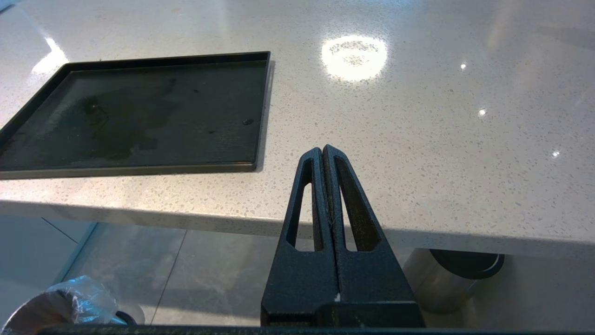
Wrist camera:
<question>I'd like to know which is nearer the camera: the point at 213,196 or the matte steel cylinder at 446,277.</question>
<answer>point at 213,196</answer>
<question>What is the depth value of the trash bin at 56,311? I need it in centimetres. Leave out the unit.</question>
<answer>81.5</answer>
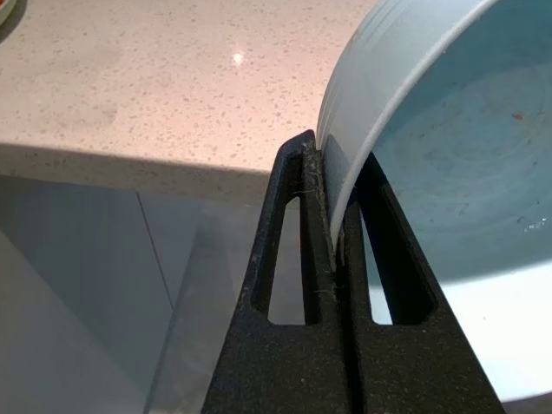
<question>I'd like to know which is nearer the camera: the point at 22,295 or the point at 170,45.</question>
<answer>point at 170,45</answer>
<question>What is the depth value of the point at 61,48? I need it in centimetres. Leave out the unit.</question>
<answer>43.6</answer>
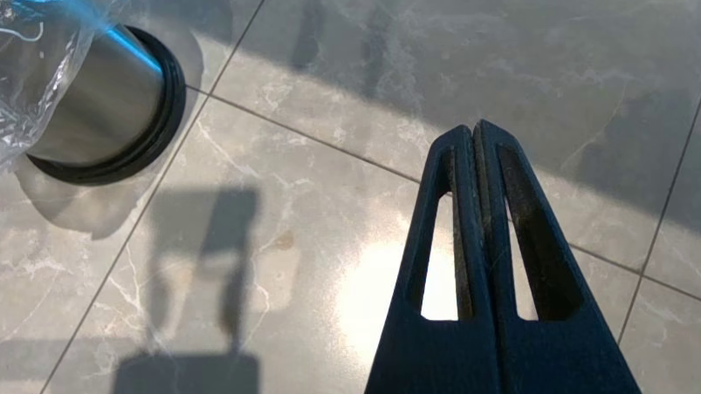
<question>What is the depth value of the point at 284,149? I need it in centimetres. Leave out the unit.</question>
<answer>71.9</answer>
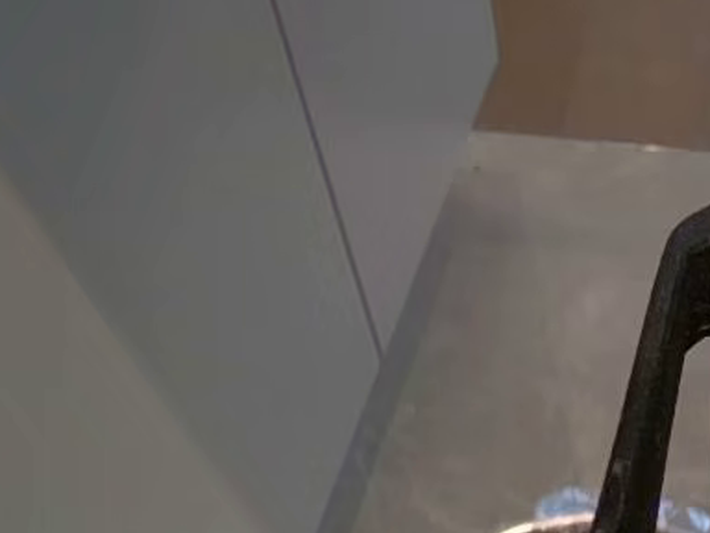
<question>What is the depth value of the point at 52,395? I need it in centimetres. Leave out the unit.</question>
<answer>50.1</answer>
